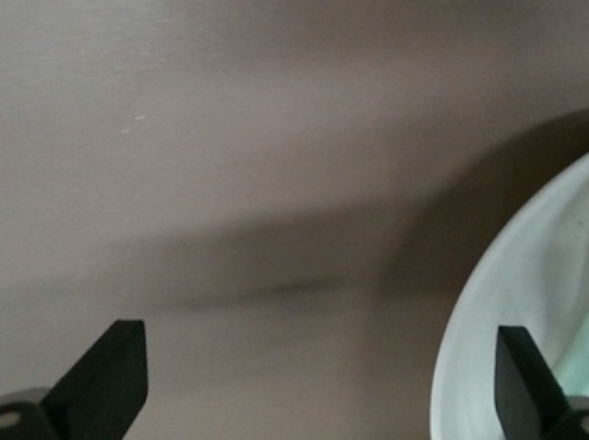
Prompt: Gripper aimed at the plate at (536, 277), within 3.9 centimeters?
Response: no

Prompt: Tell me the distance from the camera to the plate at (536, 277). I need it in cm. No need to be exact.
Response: 20 centimeters

